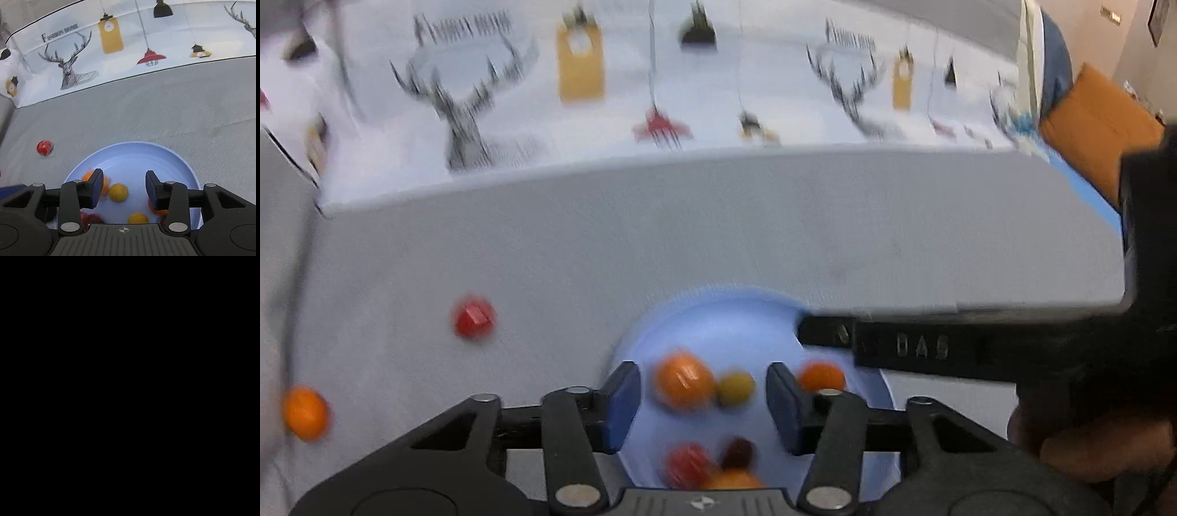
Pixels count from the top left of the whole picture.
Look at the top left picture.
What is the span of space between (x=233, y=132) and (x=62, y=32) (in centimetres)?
54.9

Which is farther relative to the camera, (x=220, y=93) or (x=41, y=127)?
(x=41, y=127)

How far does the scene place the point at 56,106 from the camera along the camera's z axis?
464mm

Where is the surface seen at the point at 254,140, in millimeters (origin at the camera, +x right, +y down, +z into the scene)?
(204, 18, 242)

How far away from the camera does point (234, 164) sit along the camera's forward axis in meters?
0.230

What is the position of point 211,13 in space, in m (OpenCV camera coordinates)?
(0.253, -0.347, 0.433)

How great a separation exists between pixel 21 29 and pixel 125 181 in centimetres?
59.1

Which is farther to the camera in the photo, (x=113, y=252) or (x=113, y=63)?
(x=113, y=63)

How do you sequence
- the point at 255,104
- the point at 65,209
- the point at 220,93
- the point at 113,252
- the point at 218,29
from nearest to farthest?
the point at 113,252 → the point at 65,209 → the point at 255,104 → the point at 220,93 → the point at 218,29

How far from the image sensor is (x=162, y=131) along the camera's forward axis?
0.311 m

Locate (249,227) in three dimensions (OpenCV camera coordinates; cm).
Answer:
(4.5, 3.6, 4.9)

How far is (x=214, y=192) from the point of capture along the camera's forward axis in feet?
0.266

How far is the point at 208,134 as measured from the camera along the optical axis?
27.9 centimetres

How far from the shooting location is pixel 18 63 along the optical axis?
21.04 inches

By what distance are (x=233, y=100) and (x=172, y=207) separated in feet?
1.028

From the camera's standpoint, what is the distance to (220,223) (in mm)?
55

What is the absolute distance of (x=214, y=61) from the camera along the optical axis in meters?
0.408

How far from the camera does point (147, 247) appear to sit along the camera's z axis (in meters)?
0.048

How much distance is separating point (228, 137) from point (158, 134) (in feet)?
0.391

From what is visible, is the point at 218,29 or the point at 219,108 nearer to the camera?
the point at 219,108

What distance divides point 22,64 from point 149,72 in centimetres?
45.5

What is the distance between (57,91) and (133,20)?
1.025 feet

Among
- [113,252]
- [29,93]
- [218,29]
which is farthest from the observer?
[29,93]
